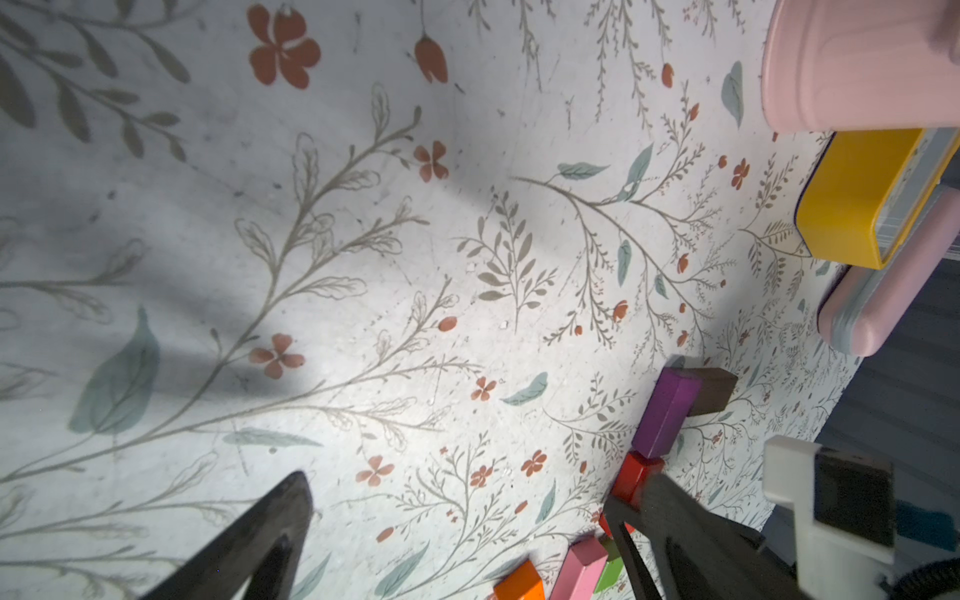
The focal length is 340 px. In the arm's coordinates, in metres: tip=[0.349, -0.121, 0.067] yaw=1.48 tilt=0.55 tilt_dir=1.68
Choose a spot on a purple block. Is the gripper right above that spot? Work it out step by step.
Purple block: pixel (675, 390)
Going straight down, the gripper lands at: (415, 394)
Offset right in the picture ~ 0.168 m
Offset up in the picture ~ -0.050 m
Picture right, in the arm's axes = (cos(yaw), sin(yaw)) = (cos(1.48), sin(1.48)) = (0.091, 0.996)
Picture up, in the arm's axes = (-sin(yaw), cos(yaw)) = (-0.996, 0.091)
Move = offset right * picture right + offset up * picture up = 0.168 * (0.091, 0.996) + (-0.050) * (-0.996, 0.091) = (0.065, 0.163) m
New position = tip + move = (0.349, -0.121) + (0.065, 0.163) = (0.414, 0.042) m
Length of the move = sqrt(0.065**2 + 0.163**2) = 0.175 m
Lined up (within 0.02 m)? 0.175 >= 0.02, so no
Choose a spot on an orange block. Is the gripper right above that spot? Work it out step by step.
Orange block: pixel (525, 576)
Going straight down, the gripper lands at: (415, 394)
Offset right in the picture ~ 0.061 m
Offset up in the picture ~ -0.150 m
Picture right, in the arm's axes = (cos(yaw), sin(yaw)) = (cos(1.48), sin(1.48)) = (0.091, 0.996)
Picture up, in the arm's axes = (-sin(yaw), cos(yaw)) = (-0.996, 0.091)
Move = offset right * picture right + offset up * picture up = 0.061 * (0.091, 0.996) + (-0.150) * (-0.996, 0.091) = (0.155, 0.047) m
New position = tip + move = (0.349, -0.121) + (0.155, 0.047) = (0.504, -0.074) m
Length of the move = sqrt(0.155**2 + 0.047**2) = 0.162 m
Lined up (within 0.02 m)? 0.162 >= 0.02, so no
